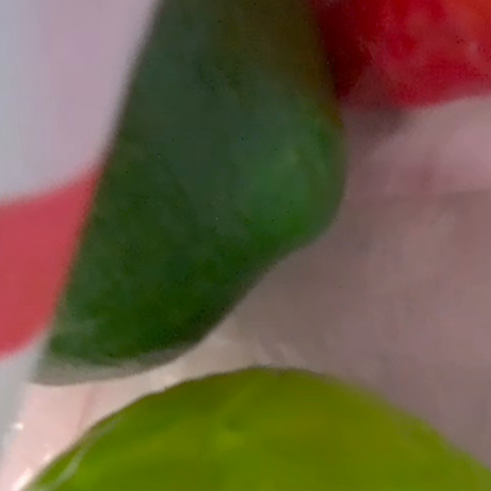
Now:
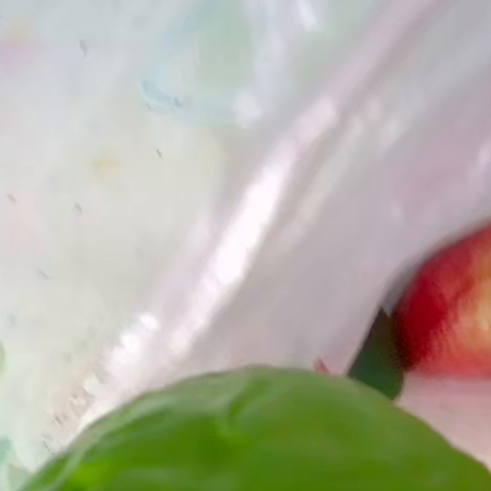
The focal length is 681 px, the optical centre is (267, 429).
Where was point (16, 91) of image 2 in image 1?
out of view
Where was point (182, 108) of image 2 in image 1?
out of view
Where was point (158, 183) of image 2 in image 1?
out of view
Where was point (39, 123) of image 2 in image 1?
out of view
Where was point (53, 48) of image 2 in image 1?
out of view
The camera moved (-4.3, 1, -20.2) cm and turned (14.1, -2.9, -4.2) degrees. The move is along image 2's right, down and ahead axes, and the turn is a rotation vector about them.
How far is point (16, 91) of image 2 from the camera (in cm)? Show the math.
Same point in image 1: out of view, so can't triangulate
Depth by eye ≈ 46.0 cm
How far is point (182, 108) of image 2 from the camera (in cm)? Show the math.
Same point in image 1: out of view, so can't triangulate
Depth by eye ≈ 40.2 cm
